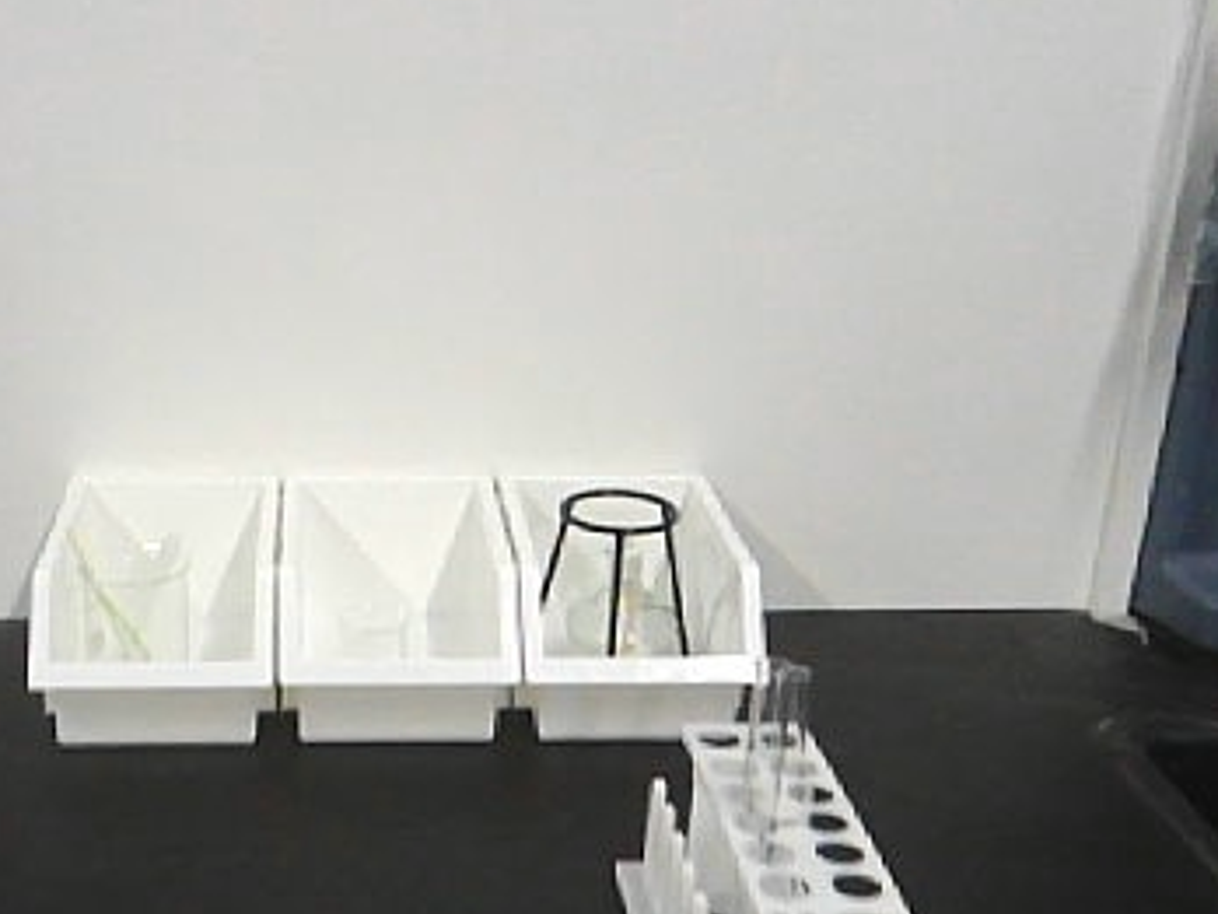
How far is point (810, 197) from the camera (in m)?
1.224
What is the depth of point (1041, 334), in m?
1.278
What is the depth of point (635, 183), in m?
1.215
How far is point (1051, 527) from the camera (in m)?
1.337
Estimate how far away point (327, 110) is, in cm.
119.2
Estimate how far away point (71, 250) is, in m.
1.221
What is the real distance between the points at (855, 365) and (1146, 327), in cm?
20.9
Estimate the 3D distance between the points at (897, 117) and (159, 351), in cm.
54.0
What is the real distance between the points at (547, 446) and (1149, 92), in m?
0.473
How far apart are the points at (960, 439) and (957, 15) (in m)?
0.296
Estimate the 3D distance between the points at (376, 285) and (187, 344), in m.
0.142
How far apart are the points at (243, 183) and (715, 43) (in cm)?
33.4
